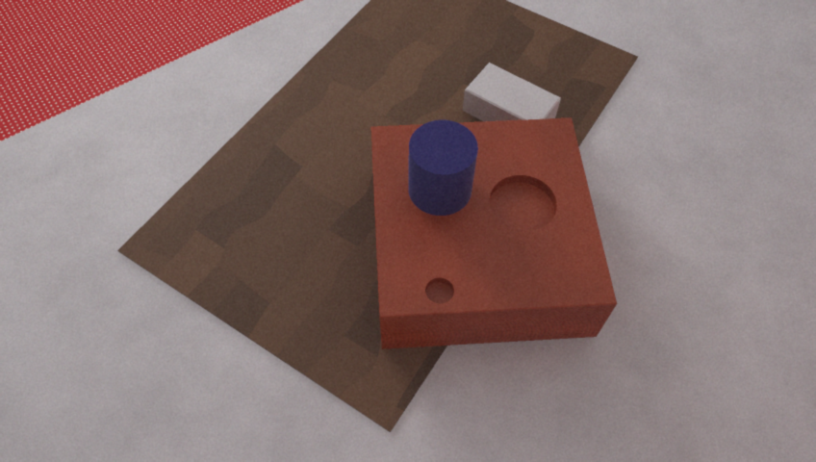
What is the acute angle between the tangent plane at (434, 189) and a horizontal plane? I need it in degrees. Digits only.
90

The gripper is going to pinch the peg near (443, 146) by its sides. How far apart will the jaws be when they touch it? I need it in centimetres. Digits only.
4.1

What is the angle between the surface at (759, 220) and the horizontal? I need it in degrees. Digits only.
0

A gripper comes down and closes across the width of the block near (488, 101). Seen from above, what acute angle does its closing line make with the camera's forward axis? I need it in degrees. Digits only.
35

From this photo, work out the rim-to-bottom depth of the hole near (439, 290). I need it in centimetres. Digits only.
0.6

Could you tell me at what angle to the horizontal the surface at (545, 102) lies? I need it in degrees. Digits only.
0

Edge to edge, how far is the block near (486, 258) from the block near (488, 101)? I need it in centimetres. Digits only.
1.4

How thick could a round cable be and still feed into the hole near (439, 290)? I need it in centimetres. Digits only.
1.7

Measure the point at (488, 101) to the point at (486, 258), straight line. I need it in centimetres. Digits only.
15.1

